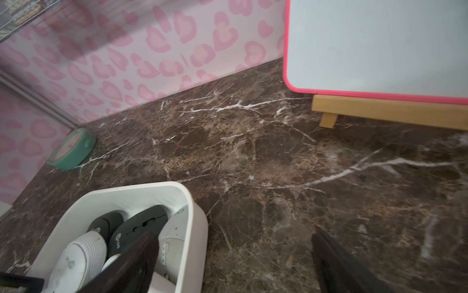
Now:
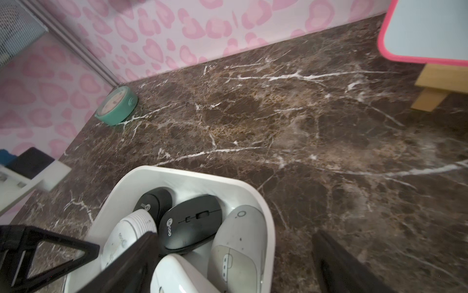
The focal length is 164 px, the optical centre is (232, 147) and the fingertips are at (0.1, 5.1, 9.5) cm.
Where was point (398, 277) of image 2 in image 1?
[315, 275]
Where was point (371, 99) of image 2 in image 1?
[293, 122]
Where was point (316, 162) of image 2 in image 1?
[253, 181]
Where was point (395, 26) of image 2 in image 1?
[293, 65]
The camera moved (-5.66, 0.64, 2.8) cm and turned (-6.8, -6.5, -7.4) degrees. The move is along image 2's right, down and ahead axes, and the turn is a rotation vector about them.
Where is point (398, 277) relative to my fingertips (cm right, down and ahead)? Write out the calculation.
Match in image 1: (315, 275)
Lens distortion: small
Corrected for the turn = (315, 275) rotated by (6.8, 6.5, 7.4) degrees = (315, 263)
Disparity in x = 315 − 398 = -83 px
Pixels from centre = 315 − 232 = 83 px
Depth = (focal length × move right − pixels from centre × move ahead) / disparity = (164 × (-5.66) − 83 × 2.8) / (-83) = (-928.24 − 232.4) / (-83) = -1160.64 / (-83) = 14.0 cm
Right of the camera ≈ 14.3 cm
Down from the camera ≈ 10.4 cm
From the fingertips = (right, down, depth) − fingertips = (14.3, 10.4, 14.0) − (0.1, 5.1, 9.5) = (14.2, 5.3, 4.5) cm
Between the fingers? no
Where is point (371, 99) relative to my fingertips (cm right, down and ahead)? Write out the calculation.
Match in image 1: (293, 122)
Lens distortion: small
Corrected for the turn = (293, 122) rotated by (6.8, 6.5, 7.4) degrees = (321, 110)
Disparity in x = 321 − 371 = -50 px
Pixels from centre = 321 − 232 = 89 px
Depth = (focal length × move right − pixels from centre × move ahead) / disparity = (164 × (-5.66) − 89 × 2.8) / (-50) = (-928.24 − 249.2) / (-50) = -1177.44 / (-50) = 23.5 cm
Right of the camera ≈ 20.0 cm
Down from the camera ≈ -6.3 cm
From the fingertips = (right, down, depth) − fingertips = (20.0, -6.3, 23.5) − (0.1, 5.1, 9.5) = (19.9, -11.4, 14.0) cm
Between the fingers? no
